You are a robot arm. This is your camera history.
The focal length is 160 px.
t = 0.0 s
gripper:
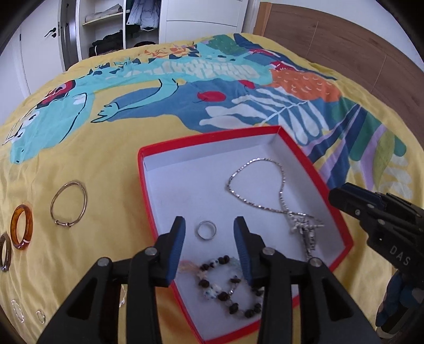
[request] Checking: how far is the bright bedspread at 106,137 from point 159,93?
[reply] 16.3 cm
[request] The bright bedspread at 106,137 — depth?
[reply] 22.0 cm
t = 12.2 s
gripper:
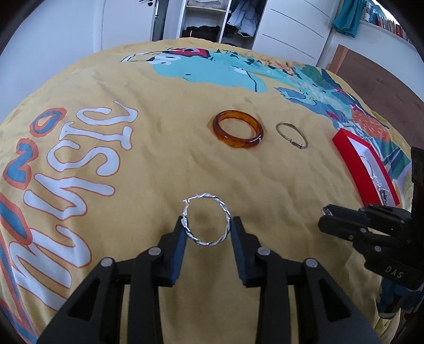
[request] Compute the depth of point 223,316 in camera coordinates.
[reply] 8.6 cm
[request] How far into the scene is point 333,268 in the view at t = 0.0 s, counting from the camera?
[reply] 12.4 cm
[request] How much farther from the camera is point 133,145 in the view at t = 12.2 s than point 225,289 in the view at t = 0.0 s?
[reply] 4.0 cm
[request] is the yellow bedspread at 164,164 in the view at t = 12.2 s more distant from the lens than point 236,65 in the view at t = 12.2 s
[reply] No
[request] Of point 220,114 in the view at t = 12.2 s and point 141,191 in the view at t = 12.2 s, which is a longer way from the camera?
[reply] Point 220,114 in the view at t = 12.2 s
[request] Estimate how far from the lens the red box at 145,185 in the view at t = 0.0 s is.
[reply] 14.6 cm
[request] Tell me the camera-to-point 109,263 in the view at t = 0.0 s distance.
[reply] 6.4 cm
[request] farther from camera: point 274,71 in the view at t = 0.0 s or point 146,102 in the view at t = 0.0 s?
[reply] Point 274,71 in the view at t = 0.0 s
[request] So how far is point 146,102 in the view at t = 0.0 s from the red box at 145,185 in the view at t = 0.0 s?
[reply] 22.0 cm
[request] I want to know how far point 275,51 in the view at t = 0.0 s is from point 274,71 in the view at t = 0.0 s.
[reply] 23.0 cm
